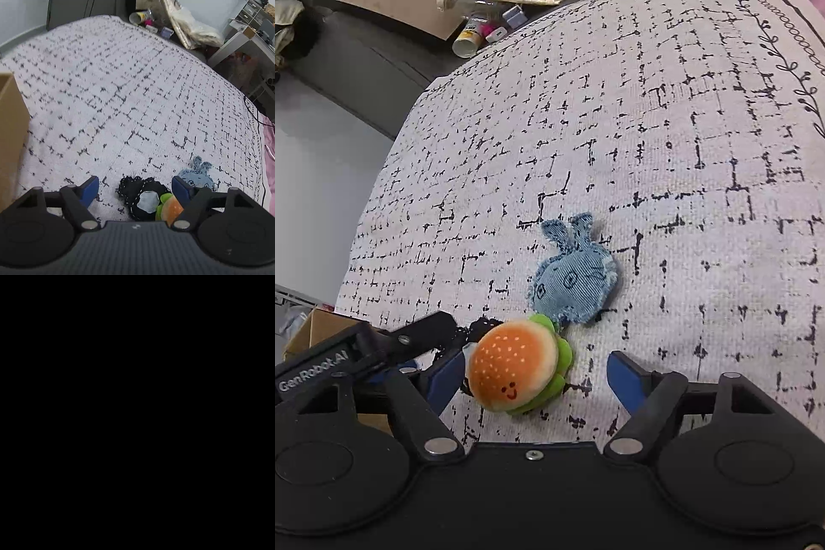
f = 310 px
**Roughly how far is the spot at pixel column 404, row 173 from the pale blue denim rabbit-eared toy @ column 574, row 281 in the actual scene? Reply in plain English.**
The distance separating the spot at pixel column 404, row 173 and the pale blue denim rabbit-eared toy @ column 574, row 281 is roughly 15.4 inches.

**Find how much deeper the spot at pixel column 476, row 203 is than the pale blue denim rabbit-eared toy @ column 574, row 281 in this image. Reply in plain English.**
The spot at pixel column 476, row 203 is farther from the camera than the pale blue denim rabbit-eared toy @ column 574, row 281 by 4.7 inches.

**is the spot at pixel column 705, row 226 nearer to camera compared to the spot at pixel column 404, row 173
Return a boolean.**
True

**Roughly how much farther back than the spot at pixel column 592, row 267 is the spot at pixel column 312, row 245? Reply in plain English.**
The depth gap between the spot at pixel column 592, row 267 and the farther spot at pixel column 312, row 245 is 37.1 inches.

